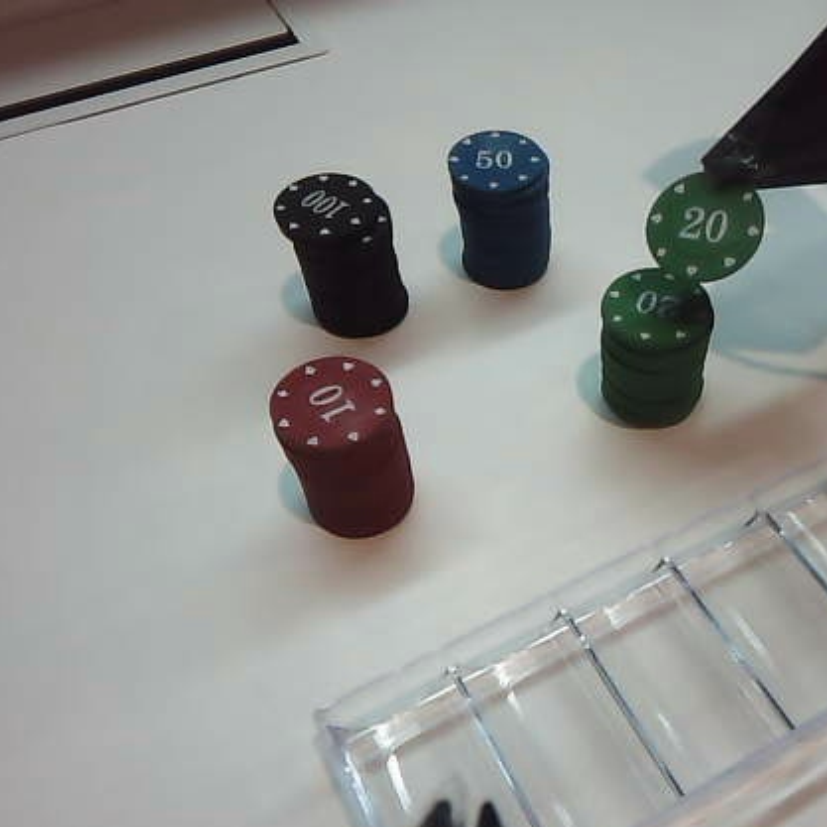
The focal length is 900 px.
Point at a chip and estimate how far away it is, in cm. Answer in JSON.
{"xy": [707, 231], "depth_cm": 30.1}
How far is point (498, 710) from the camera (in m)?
0.283
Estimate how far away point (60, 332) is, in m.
0.374
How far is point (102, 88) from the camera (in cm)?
47.6
